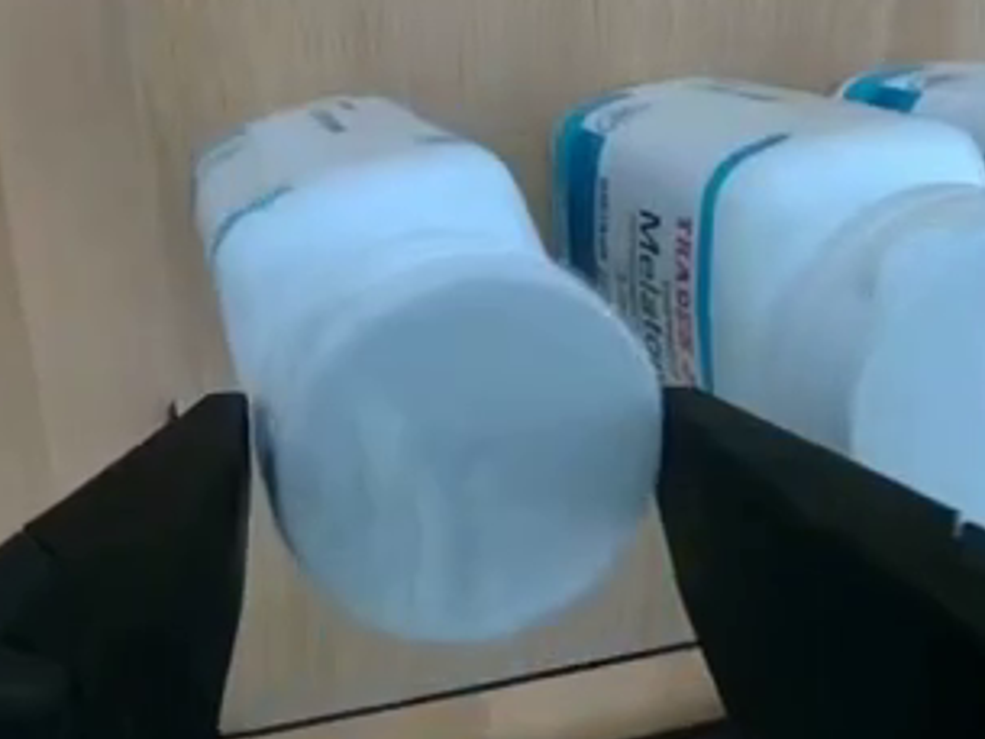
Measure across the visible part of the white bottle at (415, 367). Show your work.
Physical size ≈ 3.5 cm
Edge pixels: (252, 411), (614, 315)
Size in pixels = √((614 − 252)² + (411 − 315)²) = 375 px
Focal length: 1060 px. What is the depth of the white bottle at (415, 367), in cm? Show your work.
Distance from the camera = focal length × physical size / size in pixels = 1060 × 3.5 / 375 = 9.9 cm
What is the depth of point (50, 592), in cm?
6.6
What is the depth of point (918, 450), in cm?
11.2
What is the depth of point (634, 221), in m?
0.151
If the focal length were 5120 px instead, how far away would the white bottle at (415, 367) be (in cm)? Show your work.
Distance from the camera = focal length × physical size / size in pixels = 5120 × 3.5 / 375 = 47.8 cm
